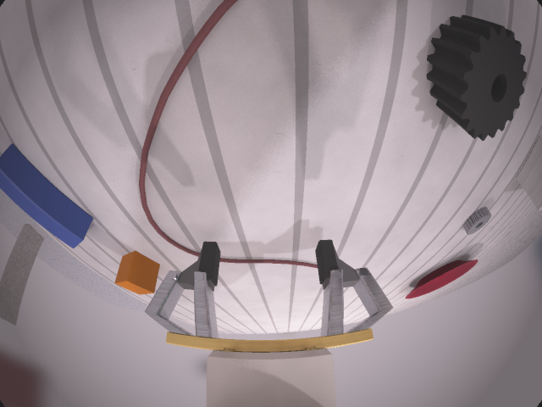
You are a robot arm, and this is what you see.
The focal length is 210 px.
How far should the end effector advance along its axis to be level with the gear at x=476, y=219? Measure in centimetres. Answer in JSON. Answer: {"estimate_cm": 2.1}
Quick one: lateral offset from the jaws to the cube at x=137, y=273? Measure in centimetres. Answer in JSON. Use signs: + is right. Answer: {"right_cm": -12.3}
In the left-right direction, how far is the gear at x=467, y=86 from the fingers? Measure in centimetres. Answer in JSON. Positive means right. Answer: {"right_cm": 7.6}
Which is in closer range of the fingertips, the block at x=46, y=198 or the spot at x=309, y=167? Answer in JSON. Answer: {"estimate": "spot at x=309, y=167"}
